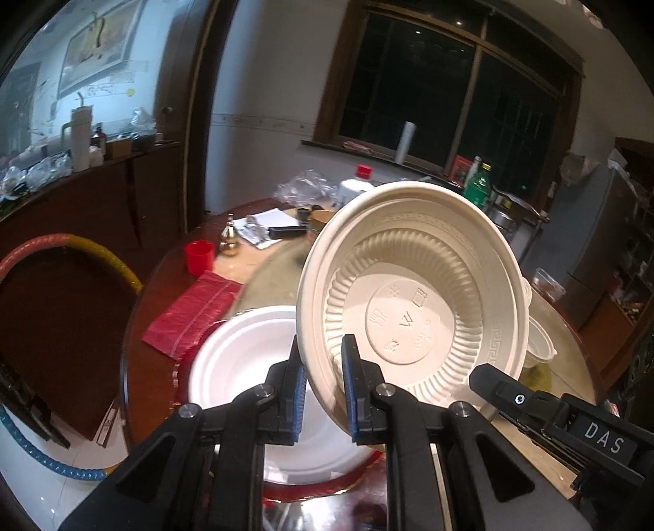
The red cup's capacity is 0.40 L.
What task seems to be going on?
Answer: Handling or stacking disposable tableware
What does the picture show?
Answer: A black gripper holds a cream disposable bowl above a cluttered dining table with white tableware, a red cup and a red cloth, in front of a dark window.
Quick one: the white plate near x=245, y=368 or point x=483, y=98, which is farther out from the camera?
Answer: point x=483, y=98
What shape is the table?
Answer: Round
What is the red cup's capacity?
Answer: 0.40 L
